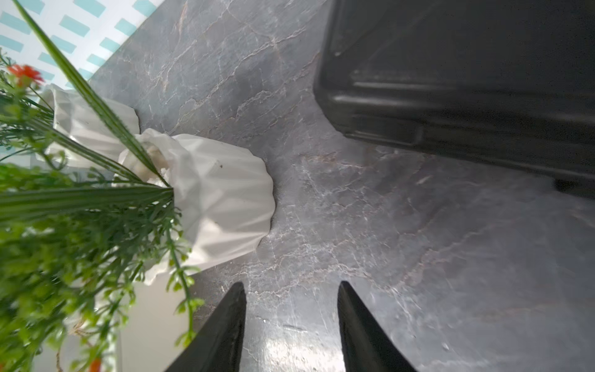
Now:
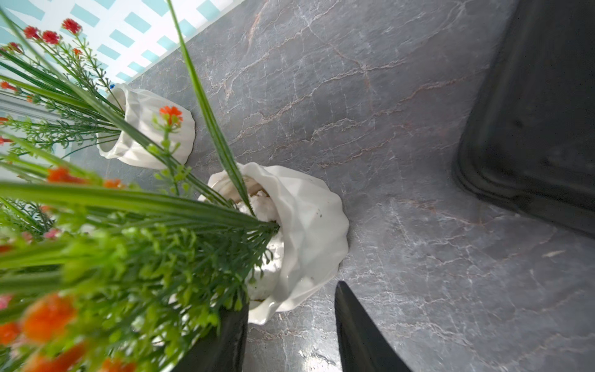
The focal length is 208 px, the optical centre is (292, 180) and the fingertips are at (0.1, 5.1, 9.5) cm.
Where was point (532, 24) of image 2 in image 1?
out of view
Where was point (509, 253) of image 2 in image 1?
[392, 187]
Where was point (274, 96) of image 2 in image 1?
[204, 80]
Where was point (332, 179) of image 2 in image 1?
[256, 149]
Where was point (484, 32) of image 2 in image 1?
out of view
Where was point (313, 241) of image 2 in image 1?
[212, 188]
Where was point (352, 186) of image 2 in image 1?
[272, 152]
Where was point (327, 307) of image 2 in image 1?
[259, 270]
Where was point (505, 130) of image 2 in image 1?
[327, 61]
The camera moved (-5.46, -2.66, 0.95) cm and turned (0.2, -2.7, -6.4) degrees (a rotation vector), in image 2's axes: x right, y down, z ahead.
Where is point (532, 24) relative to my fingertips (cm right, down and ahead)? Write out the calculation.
Match in image 1: out of view, so can't triangulate
Estimated depth ≈ 7.7 cm
Right of the camera ≈ 8.9 cm
Down from the camera ≈ -5.4 cm
From the fingertips = (right, down, depth) - fingertips = (8.9, -5.4, 7.7) - (0.1, 5.1, 9.5) = (8.8, -10.5, -1.8) cm
Would closing now pinch that exact spot? no
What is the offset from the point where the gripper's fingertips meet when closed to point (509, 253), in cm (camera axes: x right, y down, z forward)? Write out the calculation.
Match in image 1: (392, 187)
Lens distortion: small
With the camera's turn undone = (392, 187) rotated by (-0.2, 2.7, 6.4) degrees = (403, 200)
Disparity in x = 403 - 509 = -106 px
Pixels from centre = 403 - 292 = 111 px
Depth = (focal length * move right - pixels from centre * move ahead) / disparity = (208 * (-5.46) - 111 * 0.95) / (-106) = (-1135.68 - 105.45) / (-106) = -1241.13 / (-106) = 11.7 cm
Right of the camera ≈ 12.2 cm
Down from the camera ≈ 3.8 cm
From the fingertips = (right, down, depth) - fingertips = (12.2, 3.8, 11.7) - (0.1, 5.1, 9.5) = (12.1, -1.3, 2.2) cm
Would closing now pinch that exact spot? no
